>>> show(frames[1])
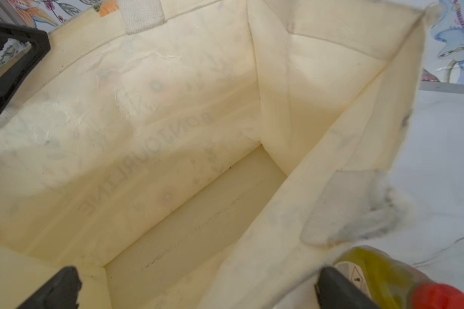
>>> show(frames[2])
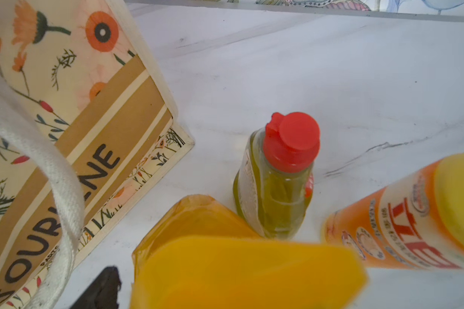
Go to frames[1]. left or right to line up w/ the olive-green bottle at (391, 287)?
For the olive-green bottle at (391, 287), it's right.

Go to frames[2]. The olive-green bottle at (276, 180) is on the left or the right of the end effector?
Right, no doubt.

